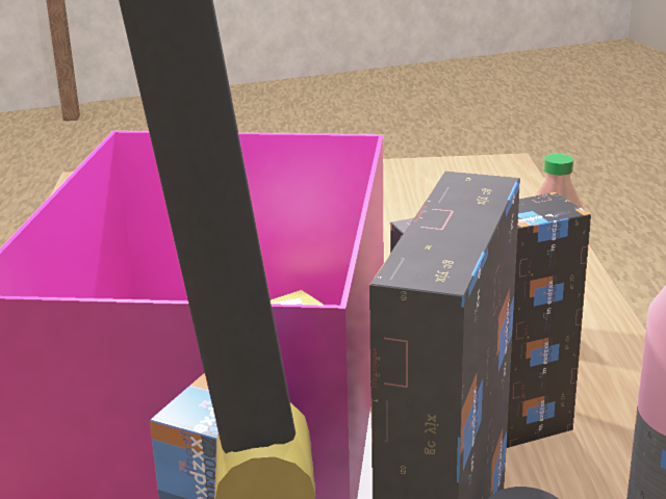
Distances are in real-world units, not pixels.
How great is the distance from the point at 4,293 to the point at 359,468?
0.341 metres

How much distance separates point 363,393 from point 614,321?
0.382 metres

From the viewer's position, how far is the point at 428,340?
2.073 feet

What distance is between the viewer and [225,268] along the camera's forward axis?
55.5cm

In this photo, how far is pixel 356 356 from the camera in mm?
872

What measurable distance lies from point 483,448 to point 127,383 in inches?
11.04

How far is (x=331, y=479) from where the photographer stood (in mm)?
839

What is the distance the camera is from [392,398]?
658 millimetres

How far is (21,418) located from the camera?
848 mm

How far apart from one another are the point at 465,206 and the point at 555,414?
1.083 feet

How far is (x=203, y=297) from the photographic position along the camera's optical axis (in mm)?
564

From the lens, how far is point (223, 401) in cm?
59.4

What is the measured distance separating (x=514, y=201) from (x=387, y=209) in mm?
748

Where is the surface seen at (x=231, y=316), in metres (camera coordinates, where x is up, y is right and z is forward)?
(-0.036, -0.055, 0.567)

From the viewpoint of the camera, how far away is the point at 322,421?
0.817m

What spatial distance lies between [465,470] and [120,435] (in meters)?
0.301

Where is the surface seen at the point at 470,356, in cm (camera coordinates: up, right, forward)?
(-6.7, 8.7, 65.7)

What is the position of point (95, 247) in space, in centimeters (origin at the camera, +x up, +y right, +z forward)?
(0.2, -25.0, 110.7)
